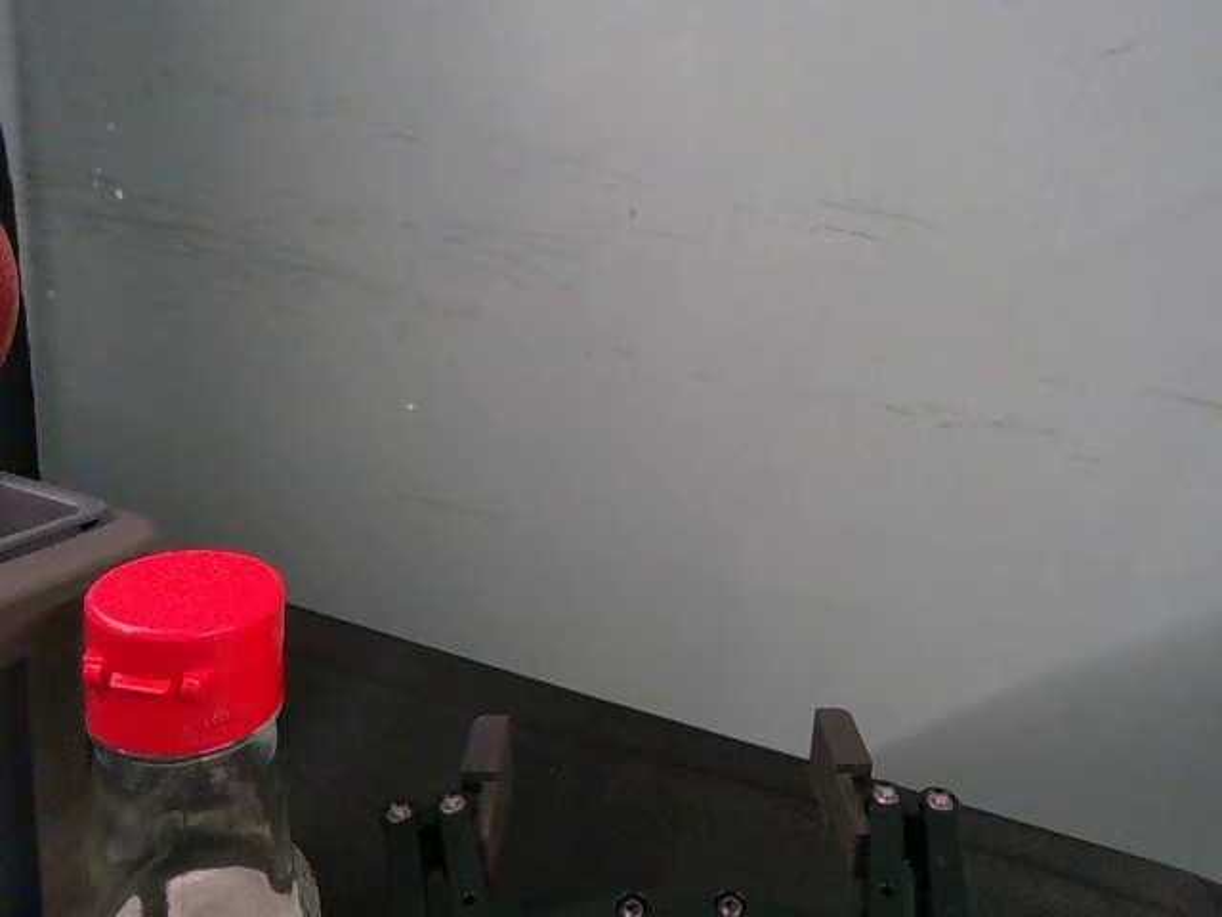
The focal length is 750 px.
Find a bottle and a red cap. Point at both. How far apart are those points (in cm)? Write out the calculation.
Bottle: pixel (188, 839), depth ≈ 12.1 cm
Red cap: pixel (184, 625), depth ≈ 10.9 cm
Difference in the image plane ≈ 3.8 cm
Depth difference = 12.1 − 10.9 = 1.2 cm
Distance = √(difference in the image plane² + depth difference²) = √(3.8² + 1.2²) = 4.0 cm
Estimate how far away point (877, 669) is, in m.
0.672
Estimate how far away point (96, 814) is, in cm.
12.4
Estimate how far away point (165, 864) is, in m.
0.123
